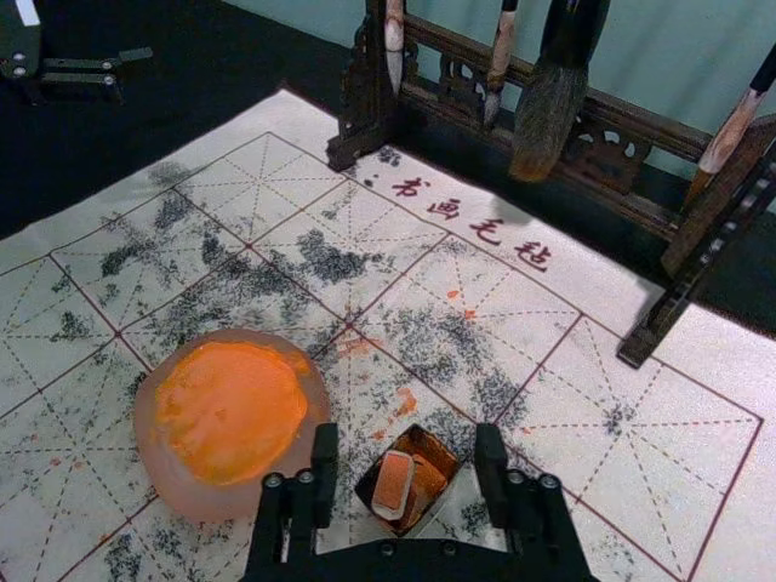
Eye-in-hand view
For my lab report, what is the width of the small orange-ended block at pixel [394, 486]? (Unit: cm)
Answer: 1.2cm
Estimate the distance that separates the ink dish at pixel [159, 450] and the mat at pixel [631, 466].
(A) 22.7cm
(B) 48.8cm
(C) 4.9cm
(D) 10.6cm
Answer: (A)
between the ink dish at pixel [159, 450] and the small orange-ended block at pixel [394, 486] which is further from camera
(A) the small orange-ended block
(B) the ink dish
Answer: (B)
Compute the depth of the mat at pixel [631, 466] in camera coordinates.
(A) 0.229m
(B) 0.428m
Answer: (A)
